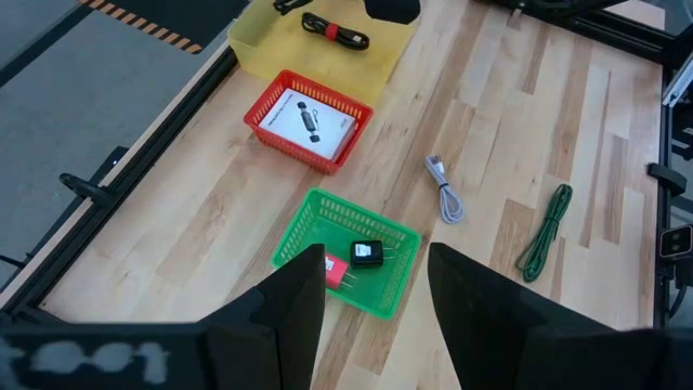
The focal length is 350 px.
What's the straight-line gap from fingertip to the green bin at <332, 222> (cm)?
37.6cm.
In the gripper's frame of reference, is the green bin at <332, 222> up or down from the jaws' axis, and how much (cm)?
Down by 14.1cm.
